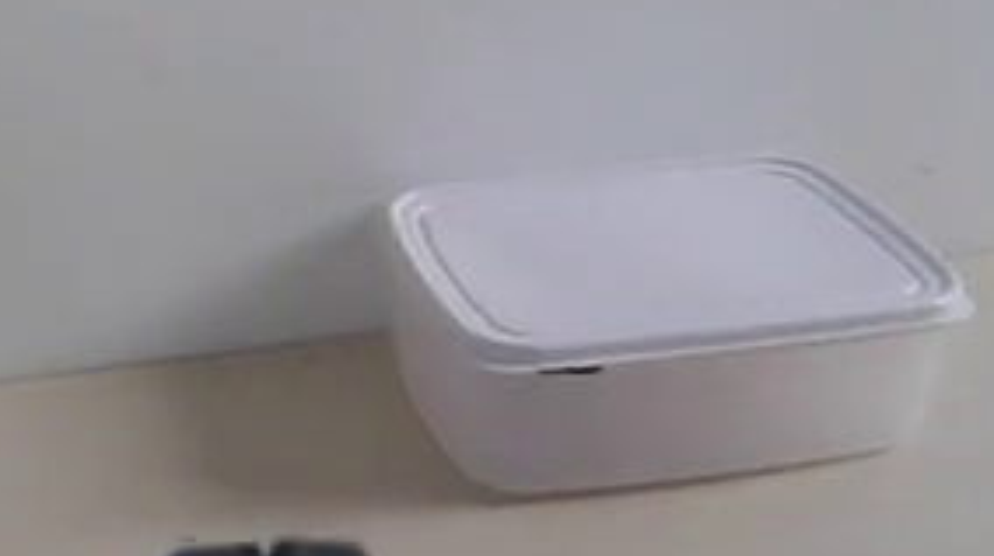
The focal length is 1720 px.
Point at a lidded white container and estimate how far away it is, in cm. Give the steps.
Position in the image: (673, 368)
Endpoints: (398, 349), (970, 301)
Apparent span = √((970 - 398)² + (349 - 301)²) = 574 px
Real span ≈ 19.4 cm
Depth = focal length · real span / apparent span = 1720 · 19.4 / 574 = 58.1 cm
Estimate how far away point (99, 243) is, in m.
0.648
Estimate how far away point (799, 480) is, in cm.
60.3
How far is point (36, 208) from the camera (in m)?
0.635
